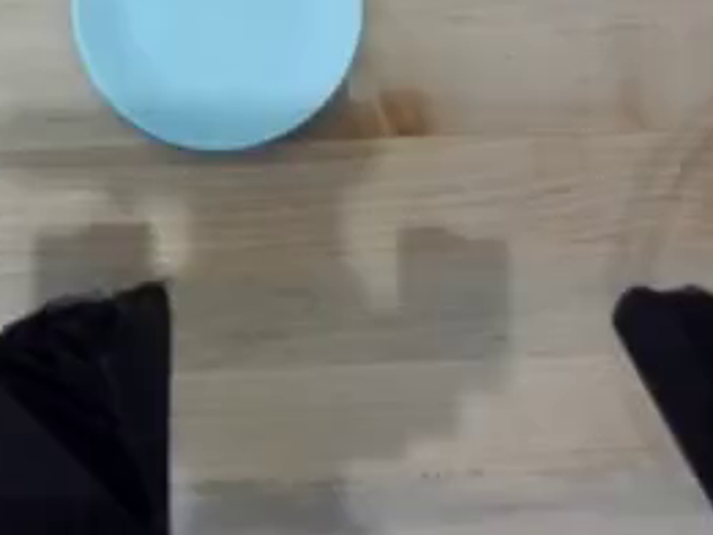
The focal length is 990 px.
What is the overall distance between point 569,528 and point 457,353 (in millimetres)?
87

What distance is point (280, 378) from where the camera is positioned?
16.06 inches

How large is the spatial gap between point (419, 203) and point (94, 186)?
13.2 cm

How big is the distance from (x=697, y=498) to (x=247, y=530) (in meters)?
0.188

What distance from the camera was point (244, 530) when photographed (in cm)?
40.8

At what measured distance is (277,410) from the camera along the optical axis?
40.9 centimetres

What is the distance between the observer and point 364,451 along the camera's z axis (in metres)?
0.417

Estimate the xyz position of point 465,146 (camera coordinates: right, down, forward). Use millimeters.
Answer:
(43, -50, 419)

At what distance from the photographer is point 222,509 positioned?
1.331 ft

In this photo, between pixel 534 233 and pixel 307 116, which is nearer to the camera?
pixel 307 116

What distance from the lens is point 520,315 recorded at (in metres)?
0.428

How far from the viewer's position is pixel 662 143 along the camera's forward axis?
437 millimetres

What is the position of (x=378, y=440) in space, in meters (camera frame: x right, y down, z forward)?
(0.008, 0.071, 0.418)

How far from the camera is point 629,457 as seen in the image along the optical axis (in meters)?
0.442

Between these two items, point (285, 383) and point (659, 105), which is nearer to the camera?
point (285, 383)

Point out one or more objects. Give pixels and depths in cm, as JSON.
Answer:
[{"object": "blue plate", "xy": [217, 1], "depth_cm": 38.9}]

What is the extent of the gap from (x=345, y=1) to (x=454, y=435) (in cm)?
18.2

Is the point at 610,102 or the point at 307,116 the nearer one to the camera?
the point at 307,116
